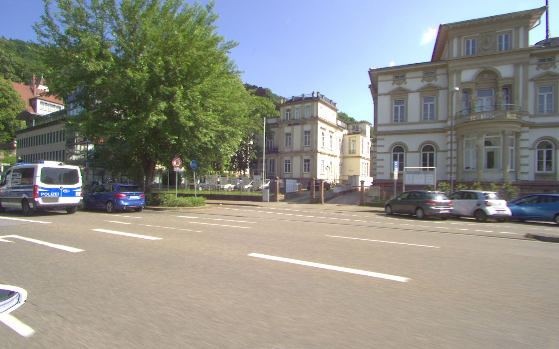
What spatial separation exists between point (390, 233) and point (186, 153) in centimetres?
1579

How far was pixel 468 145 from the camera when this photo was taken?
23.7 metres

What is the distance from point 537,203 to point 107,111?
2474cm

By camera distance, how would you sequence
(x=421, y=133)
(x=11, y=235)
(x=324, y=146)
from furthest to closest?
(x=324, y=146), (x=421, y=133), (x=11, y=235)

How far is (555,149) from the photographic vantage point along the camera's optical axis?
22293 millimetres

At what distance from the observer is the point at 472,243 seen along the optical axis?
8.07 m

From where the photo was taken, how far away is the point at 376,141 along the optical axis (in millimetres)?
31302

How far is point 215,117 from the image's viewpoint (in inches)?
664

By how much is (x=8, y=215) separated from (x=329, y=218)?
14563mm

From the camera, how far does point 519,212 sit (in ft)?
47.6

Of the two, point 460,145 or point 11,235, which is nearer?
point 11,235

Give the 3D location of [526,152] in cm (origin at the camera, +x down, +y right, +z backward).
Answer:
(-203, 1911, -2213)

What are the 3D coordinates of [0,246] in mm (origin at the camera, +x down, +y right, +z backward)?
(1453, -6351, -6491)

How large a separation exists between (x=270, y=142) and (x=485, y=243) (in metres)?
45.0

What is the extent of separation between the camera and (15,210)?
14898 millimetres

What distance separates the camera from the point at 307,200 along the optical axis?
84.7 feet

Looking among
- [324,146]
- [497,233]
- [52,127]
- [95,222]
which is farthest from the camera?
[52,127]

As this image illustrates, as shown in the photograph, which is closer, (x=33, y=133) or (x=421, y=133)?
(x=421, y=133)

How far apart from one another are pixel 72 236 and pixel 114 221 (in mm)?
3539

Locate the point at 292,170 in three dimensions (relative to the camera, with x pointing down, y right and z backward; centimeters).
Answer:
(-139, 207, -4645)

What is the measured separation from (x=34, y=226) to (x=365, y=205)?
19224mm

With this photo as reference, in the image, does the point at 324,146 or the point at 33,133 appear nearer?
the point at 324,146

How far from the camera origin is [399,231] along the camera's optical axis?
401 inches
